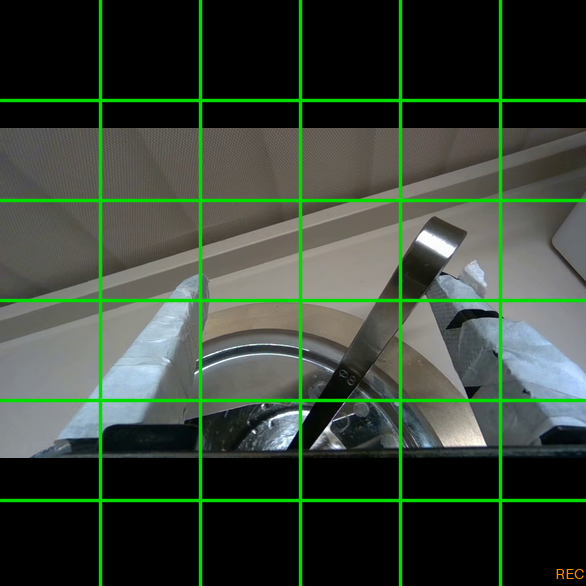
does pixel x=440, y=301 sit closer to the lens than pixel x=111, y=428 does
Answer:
No.
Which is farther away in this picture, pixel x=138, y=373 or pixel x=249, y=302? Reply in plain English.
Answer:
Pixel x=249, y=302 is more distant.
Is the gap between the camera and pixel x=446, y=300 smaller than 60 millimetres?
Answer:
No.
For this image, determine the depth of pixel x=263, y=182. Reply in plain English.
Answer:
231 millimetres, roughly.
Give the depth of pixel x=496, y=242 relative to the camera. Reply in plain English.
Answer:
The camera is 228 millimetres from pixel x=496, y=242.
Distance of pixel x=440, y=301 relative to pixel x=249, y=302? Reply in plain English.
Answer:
My estimate is 158 millimetres.
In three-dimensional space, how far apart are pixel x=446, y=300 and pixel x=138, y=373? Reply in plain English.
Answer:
99 millimetres
